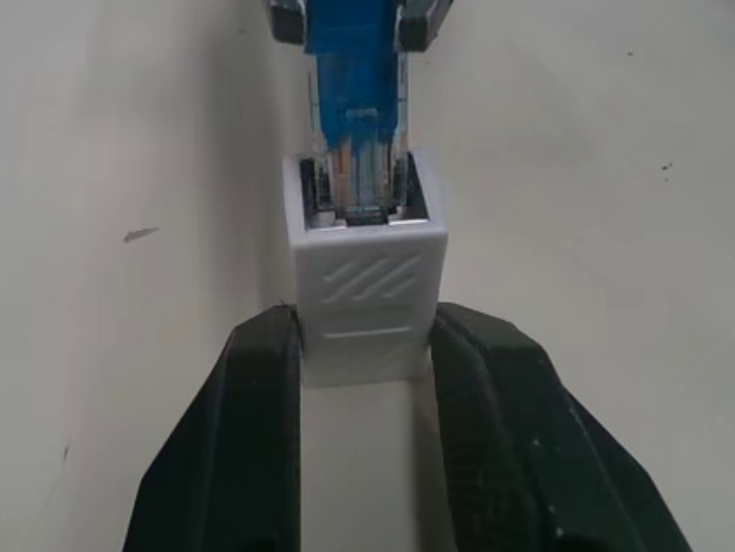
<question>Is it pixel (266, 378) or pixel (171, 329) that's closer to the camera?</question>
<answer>pixel (266, 378)</answer>
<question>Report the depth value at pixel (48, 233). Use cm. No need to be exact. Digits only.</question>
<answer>13</answer>
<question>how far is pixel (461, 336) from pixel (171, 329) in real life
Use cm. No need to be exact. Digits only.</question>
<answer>5</answer>
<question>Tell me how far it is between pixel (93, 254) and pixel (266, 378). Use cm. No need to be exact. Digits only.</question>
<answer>7</answer>
